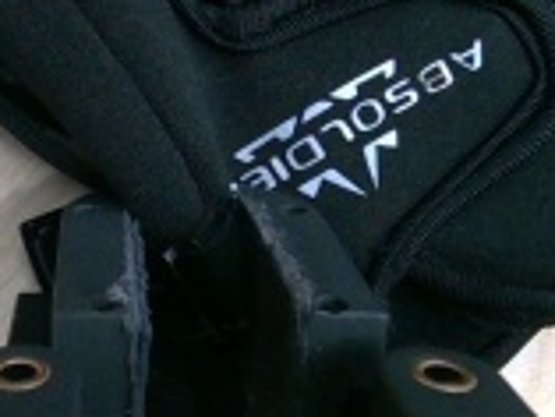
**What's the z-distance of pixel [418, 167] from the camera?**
Approx. 0.127 m.

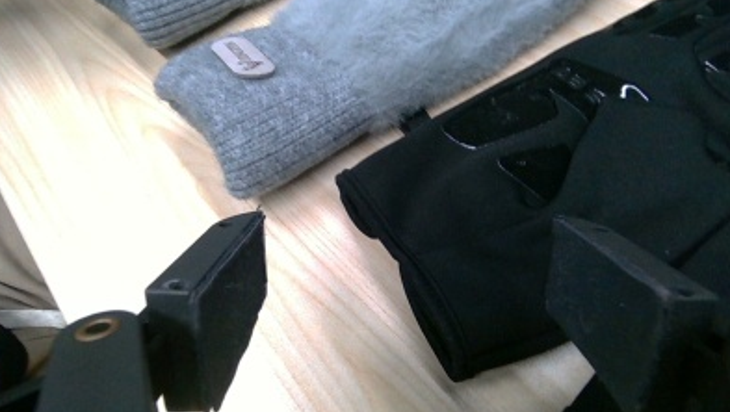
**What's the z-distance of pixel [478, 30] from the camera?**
Approx. 0.167 m.

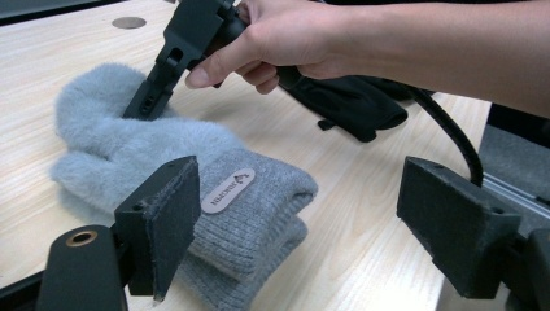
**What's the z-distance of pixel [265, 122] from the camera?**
Approx. 0.308 m.

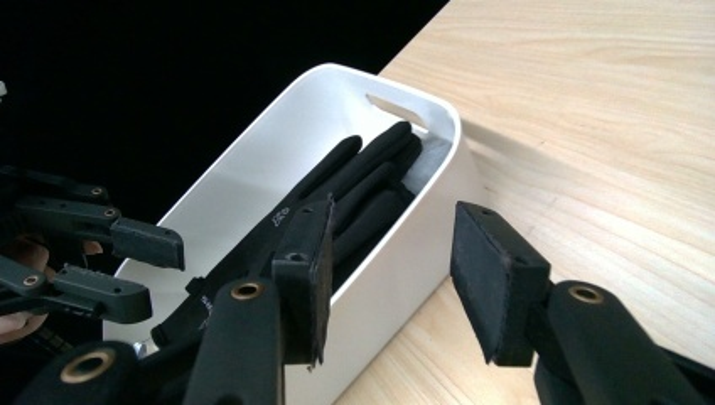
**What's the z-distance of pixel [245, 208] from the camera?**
Approx. 0.348 m.

